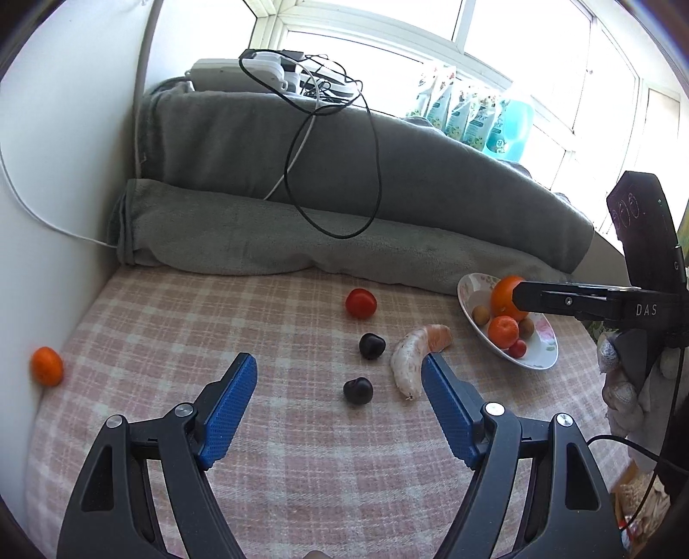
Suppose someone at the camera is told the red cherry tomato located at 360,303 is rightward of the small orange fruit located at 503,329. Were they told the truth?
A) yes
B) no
B
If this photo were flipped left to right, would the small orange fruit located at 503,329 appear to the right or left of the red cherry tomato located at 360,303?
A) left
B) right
A
